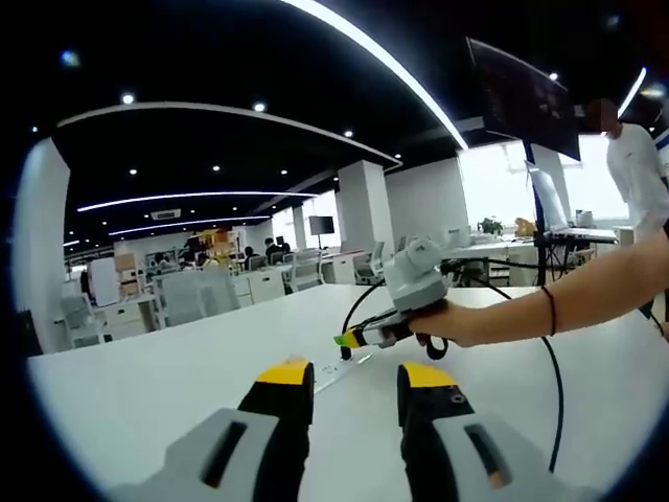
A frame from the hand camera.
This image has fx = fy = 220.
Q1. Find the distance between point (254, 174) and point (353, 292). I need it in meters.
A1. 4.60

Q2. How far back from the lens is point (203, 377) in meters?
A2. 0.28

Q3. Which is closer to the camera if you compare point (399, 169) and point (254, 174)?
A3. point (254, 174)

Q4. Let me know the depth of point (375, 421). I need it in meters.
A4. 0.19

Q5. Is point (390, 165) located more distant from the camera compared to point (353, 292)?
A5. Yep.

